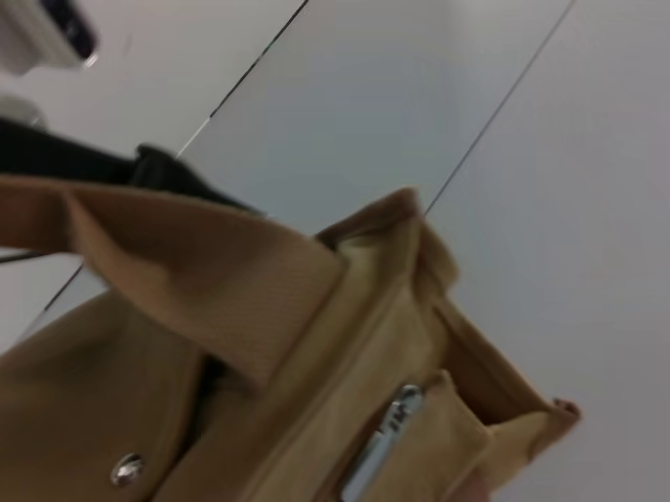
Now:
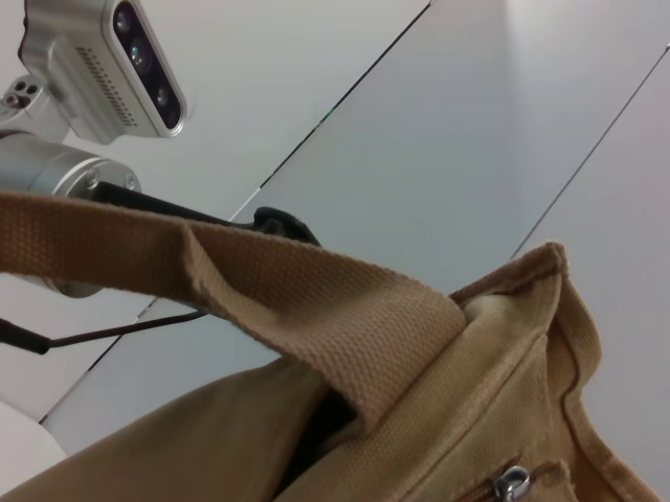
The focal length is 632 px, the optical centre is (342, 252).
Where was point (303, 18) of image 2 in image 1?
out of view
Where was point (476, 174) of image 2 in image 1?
[417, 99]
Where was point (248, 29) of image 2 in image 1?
out of view
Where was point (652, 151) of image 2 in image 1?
[583, 67]
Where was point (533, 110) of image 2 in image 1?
[471, 32]
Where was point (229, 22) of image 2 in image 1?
out of view
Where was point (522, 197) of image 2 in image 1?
[461, 120]
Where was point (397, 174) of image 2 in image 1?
[340, 103]
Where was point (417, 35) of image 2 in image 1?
out of view
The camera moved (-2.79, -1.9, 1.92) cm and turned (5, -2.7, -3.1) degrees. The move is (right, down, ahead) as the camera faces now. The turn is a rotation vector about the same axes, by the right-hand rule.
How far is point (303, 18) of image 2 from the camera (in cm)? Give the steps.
Match in image 1: out of view, so can't triangulate
Depth ≈ 90.3 cm
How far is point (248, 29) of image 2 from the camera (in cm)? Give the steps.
Match in image 1: out of view, so can't triangulate
Depth ≈ 85.1 cm
